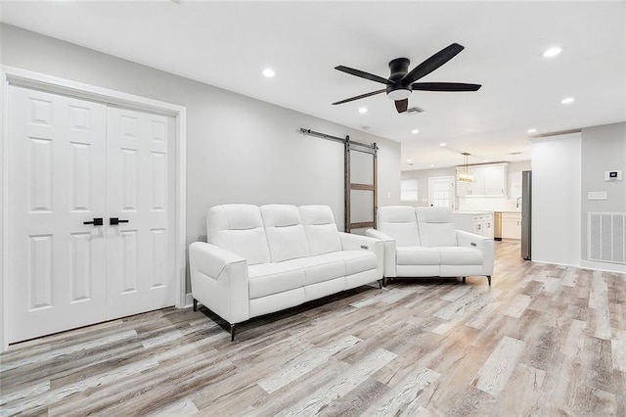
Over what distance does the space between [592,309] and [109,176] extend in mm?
4864

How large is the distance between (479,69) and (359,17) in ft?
4.83

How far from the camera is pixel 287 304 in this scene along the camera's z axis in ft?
8.45

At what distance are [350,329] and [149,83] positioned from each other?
9.75ft

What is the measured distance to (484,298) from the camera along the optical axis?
321 centimetres

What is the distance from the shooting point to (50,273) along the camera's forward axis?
91.0 inches

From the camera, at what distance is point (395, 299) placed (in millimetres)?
3209

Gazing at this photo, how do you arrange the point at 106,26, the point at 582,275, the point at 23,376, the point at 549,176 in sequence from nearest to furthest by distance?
the point at 23,376 < the point at 106,26 < the point at 582,275 < the point at 549,176

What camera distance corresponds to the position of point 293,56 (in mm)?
2541

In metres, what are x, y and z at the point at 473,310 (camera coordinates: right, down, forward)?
(1.61, 1.03, 2.83)

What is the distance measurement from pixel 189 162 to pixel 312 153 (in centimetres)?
184

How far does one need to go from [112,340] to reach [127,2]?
2.46 m

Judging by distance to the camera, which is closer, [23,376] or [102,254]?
[23,376]

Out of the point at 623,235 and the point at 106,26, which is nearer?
the point at 106,26

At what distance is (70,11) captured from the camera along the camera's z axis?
1962 mm

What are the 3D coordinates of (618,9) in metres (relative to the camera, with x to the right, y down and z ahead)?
(2.05, -1.33, 1.89)

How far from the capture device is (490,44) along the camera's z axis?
2314 millimetres

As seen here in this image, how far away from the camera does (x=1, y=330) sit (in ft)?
6.74

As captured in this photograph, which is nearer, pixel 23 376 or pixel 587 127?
pixel 23 376

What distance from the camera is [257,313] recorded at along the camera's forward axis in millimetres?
2383

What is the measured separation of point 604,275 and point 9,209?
703 cm

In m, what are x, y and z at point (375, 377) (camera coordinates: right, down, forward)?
(0.39, 1.05, 1.76)

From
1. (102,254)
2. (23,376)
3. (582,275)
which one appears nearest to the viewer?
(23,376)
